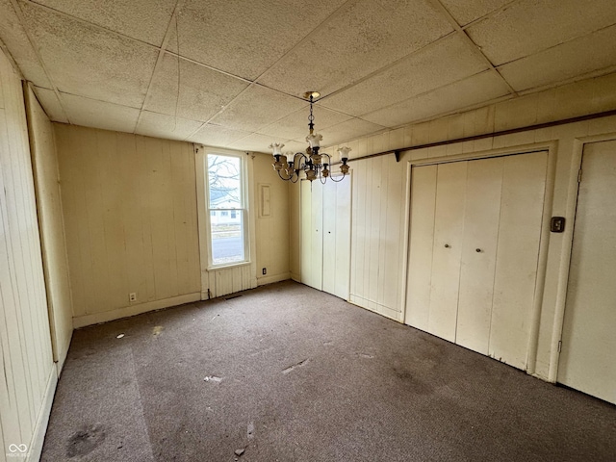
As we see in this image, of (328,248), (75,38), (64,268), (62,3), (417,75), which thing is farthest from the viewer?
(328,248)

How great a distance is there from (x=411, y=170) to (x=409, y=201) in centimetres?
35

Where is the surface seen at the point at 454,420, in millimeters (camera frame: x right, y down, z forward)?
(1003, 1292, 1705)

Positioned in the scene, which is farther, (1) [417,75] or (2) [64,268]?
(2) [64,268]

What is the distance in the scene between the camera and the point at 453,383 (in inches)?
80.9

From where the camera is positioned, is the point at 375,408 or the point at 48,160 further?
the point at 48,160

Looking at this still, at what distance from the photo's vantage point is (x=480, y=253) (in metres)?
2.40

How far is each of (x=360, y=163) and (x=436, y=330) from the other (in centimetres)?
225

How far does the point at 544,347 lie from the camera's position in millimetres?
2072

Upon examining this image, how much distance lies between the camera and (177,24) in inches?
49.2

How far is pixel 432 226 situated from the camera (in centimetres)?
274

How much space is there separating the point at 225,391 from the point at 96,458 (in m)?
0.78

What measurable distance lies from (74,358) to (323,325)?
2505mm

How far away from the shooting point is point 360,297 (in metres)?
3.58

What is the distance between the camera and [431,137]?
2.68m

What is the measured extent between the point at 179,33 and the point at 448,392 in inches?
117

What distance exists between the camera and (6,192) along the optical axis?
1338 mm

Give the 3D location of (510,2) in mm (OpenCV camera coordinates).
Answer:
(907, -1024, 1117)

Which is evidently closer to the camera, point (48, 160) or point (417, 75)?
point (417, 75)

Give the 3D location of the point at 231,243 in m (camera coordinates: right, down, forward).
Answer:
(-1.29, 0.22, 4.20)

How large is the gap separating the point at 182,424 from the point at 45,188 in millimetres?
2294

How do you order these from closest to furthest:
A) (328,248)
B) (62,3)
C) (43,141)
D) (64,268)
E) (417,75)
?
(62,3) → (417,75) → (43,141) → (64,268) → (328,248)

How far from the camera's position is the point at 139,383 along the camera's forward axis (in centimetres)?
206
